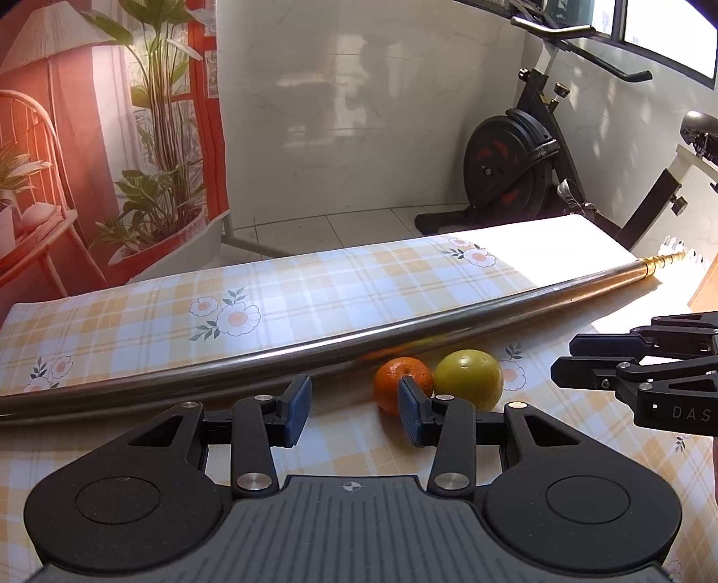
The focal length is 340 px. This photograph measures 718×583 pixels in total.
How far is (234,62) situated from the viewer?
0.847 metres

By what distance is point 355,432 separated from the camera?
0.680 ft

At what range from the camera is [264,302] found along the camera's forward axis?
295 mm

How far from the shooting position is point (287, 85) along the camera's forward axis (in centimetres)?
97.4

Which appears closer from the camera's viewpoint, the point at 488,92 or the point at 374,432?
the point at 374,432

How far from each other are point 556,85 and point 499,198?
1.633 feet

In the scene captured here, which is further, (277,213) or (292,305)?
(277,213)

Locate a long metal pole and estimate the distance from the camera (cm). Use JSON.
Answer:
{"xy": [314, 349], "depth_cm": 22.0}

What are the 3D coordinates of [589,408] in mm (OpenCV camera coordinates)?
(196, 87, 220)

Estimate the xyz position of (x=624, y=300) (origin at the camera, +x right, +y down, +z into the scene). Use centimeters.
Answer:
(34.4, -0.5, 32.4)

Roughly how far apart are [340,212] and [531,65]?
1137mm

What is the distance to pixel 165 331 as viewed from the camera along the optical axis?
10.21 inches

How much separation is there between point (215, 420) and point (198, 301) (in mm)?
229

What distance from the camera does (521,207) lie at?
105.4cm

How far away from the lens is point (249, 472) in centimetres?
6.4

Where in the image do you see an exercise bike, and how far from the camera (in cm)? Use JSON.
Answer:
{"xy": [521, 166], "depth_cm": 98.5}

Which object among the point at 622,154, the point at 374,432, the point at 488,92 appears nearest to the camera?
the point at 374,432

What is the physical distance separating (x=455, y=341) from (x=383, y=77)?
119.3cm

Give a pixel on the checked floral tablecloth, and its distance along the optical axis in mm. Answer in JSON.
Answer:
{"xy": [134, 323], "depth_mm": 263}

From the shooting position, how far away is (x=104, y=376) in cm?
21.6
